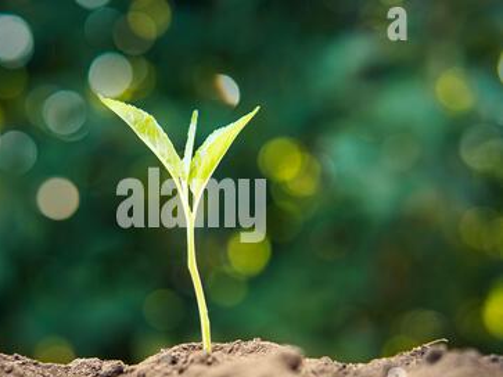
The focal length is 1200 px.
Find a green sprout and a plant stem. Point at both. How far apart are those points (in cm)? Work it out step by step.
Green sprout: at (184, 176), depth ≈ 39.7 cm
Plant stem: at (197, 282), depth ≈ 39.2 cm
Difference in the image plane ≈ 3.5 cm
Depth difference = 39.7 − 39.2 = 0.5 cm
Straight-line distance = √(difference in the image plane² + depth difference²) = √(3.5² + 0.5²) = 3.5 cm
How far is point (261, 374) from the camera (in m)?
0.35
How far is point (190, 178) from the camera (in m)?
0.40
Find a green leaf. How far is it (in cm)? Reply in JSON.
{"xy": [214, 153], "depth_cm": 38.9}
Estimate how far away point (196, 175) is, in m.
0.40
